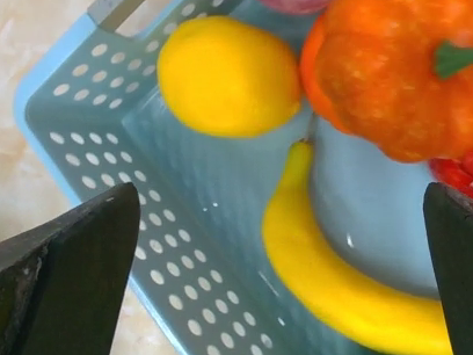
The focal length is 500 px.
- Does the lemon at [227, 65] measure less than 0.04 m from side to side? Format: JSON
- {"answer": false}
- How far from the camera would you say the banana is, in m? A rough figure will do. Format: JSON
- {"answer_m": 0.24}
